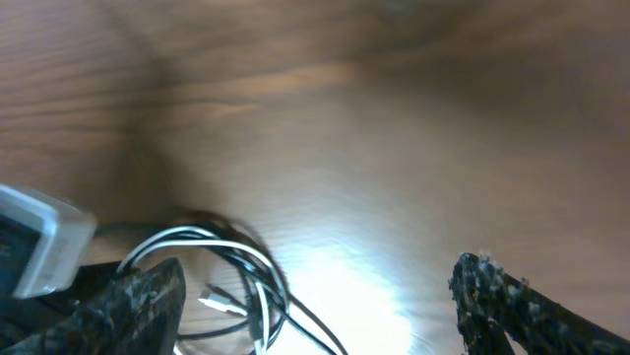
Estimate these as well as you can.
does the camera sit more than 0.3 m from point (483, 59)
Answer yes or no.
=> no
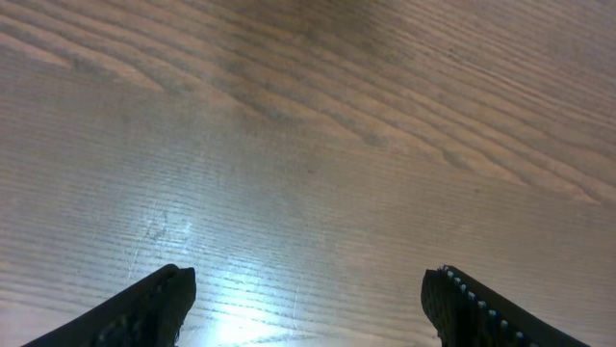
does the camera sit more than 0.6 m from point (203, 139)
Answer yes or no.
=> no
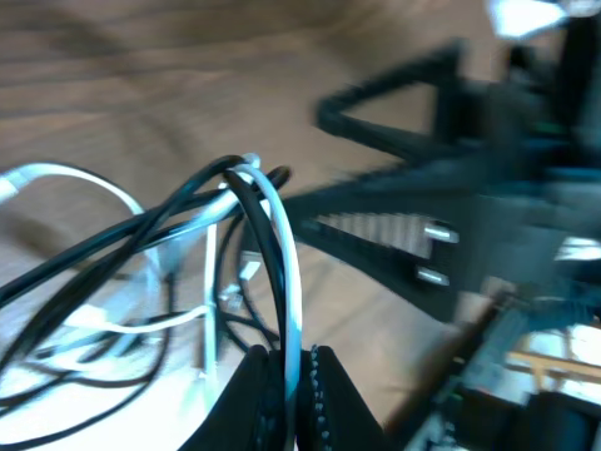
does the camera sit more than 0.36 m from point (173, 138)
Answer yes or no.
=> no
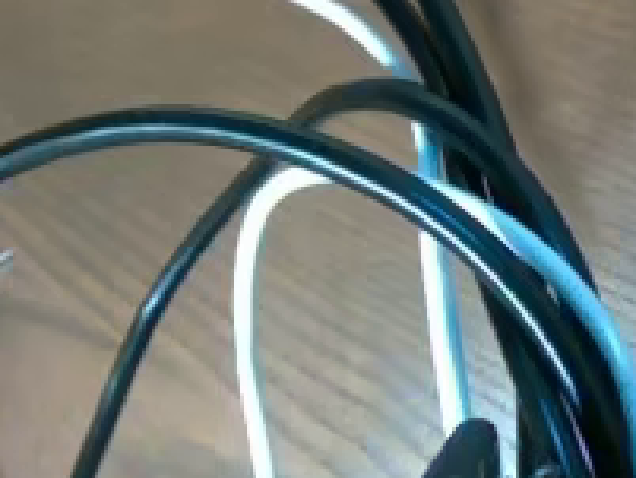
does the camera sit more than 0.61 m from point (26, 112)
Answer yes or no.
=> no
